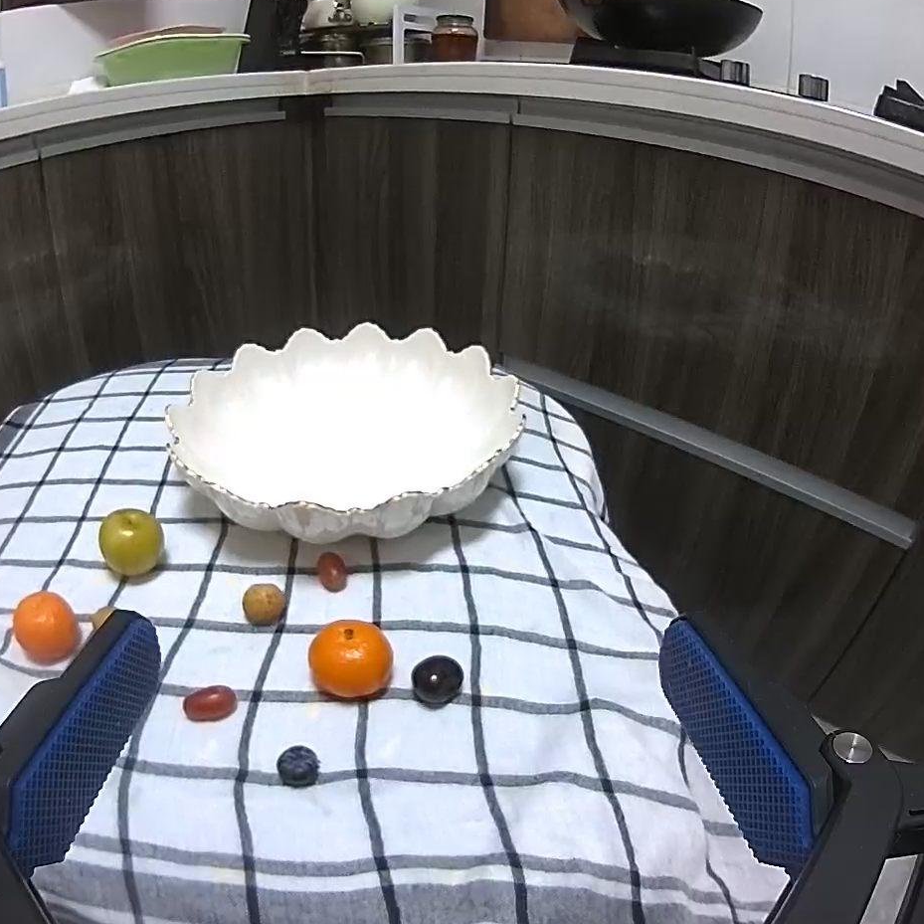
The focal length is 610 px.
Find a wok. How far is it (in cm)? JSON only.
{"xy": [630, 13], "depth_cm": 65.2}
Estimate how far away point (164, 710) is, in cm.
30.2
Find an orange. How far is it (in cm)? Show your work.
Pixel: (348, 655)
Edges: (308, 659), (392, 659)
Size in pixels = 392 - 308 = 84 px
Physical size ≈ 4.5 cm
Distance from the camera = focal length * physical size / size in pixels = 610 * 4.5 / 84 = 32.7 cm
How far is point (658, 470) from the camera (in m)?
0.718
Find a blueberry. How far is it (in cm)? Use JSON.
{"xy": [298, 763], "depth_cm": 26.9}
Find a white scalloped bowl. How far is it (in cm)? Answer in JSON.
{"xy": [326, 440], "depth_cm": 54.4}
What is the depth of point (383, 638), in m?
0.323
